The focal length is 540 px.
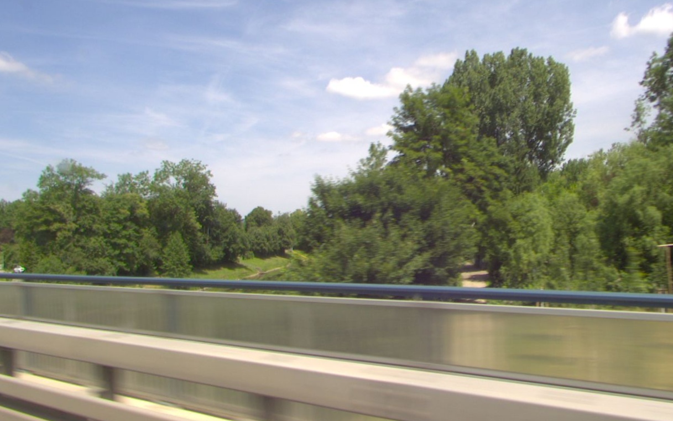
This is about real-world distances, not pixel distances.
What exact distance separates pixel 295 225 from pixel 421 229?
7.25 meters

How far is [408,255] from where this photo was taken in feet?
76.2

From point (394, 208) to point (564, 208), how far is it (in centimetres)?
2327

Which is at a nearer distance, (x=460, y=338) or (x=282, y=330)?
(x=282, y=330)

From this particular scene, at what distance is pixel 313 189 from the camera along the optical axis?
95.8ft

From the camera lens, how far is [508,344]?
2957 centimetres

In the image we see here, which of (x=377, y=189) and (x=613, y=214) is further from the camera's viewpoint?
(x=613, y=214)

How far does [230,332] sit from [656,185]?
39.8 m

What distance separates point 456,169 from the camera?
1568 inches

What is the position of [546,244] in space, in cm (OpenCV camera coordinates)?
(1582, 241, 3928)

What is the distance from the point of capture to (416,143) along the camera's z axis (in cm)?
4000

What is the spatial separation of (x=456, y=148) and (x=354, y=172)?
1340cm

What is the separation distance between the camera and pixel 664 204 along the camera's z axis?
36.9 metres

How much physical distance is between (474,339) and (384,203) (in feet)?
38.6

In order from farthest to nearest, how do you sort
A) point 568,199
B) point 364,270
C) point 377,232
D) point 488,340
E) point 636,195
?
point 568,199 > point 636,195 > point 488,340 > point 377,232 > point 364,270

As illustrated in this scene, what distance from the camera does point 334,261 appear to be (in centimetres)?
2270

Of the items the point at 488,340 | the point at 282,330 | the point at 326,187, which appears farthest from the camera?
the point at 488,340

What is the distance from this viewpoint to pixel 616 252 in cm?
3812

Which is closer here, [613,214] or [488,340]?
[488,340]

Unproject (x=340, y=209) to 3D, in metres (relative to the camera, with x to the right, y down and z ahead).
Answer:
(0.26, -0.01, 26.34)

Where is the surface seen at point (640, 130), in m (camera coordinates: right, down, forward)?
(32.19, -8.26, 54.97)

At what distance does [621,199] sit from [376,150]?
59.6ft

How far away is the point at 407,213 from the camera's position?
2591 centimetres
